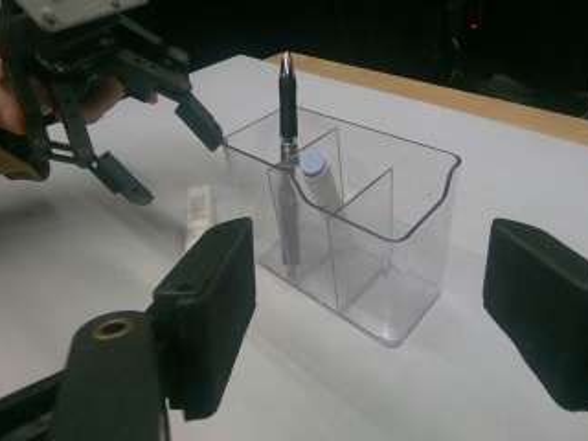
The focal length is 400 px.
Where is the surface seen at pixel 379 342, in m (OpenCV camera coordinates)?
(0.052, 0.073, 0.236)

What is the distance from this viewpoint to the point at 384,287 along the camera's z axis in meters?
0.20

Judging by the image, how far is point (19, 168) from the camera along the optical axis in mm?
322

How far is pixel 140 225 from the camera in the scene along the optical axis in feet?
1.18

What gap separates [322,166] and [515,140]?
320 millimetres

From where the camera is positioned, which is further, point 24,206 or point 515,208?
point 24,206

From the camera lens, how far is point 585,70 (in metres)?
1.49

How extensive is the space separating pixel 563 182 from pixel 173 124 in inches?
17.29

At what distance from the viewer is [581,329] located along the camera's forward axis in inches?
2.54

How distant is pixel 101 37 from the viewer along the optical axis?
268 millimetres

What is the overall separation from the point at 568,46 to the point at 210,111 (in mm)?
1628

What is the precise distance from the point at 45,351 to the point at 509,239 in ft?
0.94

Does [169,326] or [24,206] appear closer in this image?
[169,326]

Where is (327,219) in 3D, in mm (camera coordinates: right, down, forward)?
(18, 0, 204)

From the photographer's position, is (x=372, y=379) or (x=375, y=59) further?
(x=375, y=59)

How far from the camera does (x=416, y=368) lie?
221mm

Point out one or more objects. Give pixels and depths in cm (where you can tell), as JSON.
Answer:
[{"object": "organizer", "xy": [351, 228], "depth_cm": 19.4}, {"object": "dark pen", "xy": [289, 146]}]

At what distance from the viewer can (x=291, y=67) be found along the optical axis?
25.6 centimetres
